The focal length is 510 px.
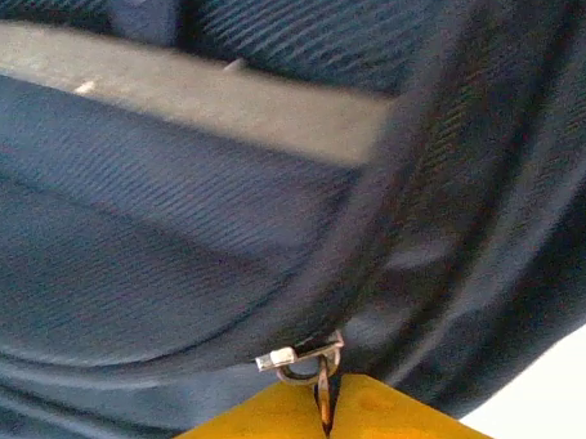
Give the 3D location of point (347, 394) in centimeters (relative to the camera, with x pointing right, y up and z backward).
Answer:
(0.9, -2.8, -8.1)

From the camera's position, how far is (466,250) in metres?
0.108

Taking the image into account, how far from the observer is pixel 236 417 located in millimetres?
75

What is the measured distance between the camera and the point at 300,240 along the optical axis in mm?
93

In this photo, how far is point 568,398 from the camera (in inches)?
6.98

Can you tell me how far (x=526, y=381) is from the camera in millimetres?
182

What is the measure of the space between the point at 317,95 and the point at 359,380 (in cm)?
5.0

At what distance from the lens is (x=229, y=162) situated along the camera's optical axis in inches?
3.60

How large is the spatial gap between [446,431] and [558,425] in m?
0.141

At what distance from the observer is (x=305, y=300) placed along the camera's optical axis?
0.307 feet

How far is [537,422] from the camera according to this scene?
0.595 ft

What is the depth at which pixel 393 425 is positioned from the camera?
2.80 inches

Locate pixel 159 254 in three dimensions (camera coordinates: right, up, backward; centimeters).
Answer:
(-2.6, -0.7, -10.0)

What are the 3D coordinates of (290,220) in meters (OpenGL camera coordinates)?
(0.000, 0.000, -0.093)
